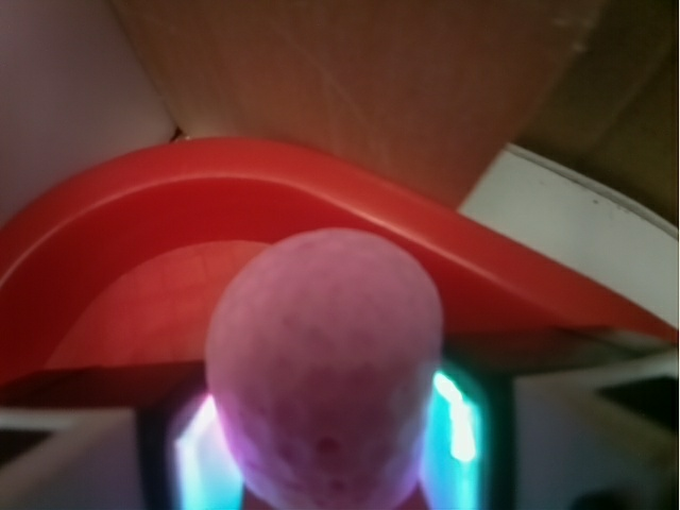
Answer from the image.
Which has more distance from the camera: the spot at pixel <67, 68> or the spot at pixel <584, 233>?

spot at pixel <584, 233>

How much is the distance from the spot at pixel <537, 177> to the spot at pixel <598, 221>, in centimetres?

2.0

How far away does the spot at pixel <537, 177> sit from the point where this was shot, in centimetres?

9.2

